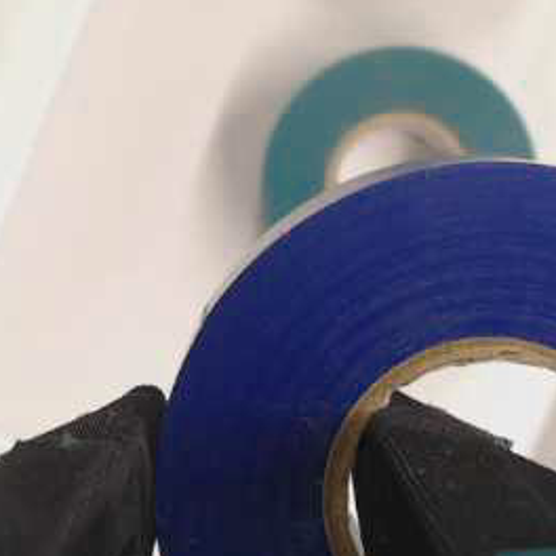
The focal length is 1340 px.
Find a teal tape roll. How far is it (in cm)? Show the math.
Position in the image: (418, 89)
Endpoints: (268, 150), (503, 91)
Span in the image = sqrt((503 - 268)^2 + (150 - 91)^2) = 242 px
Actual span: about 6.2 cm
Depth = focal length * actual span / span in the image = 1340 * 6.2 / 242 = 34.3 cm
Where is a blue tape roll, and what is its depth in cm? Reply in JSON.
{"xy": [409, 262], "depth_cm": 14.3}
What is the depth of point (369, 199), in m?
0.141
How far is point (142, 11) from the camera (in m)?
0.363
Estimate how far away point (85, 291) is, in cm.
36.6
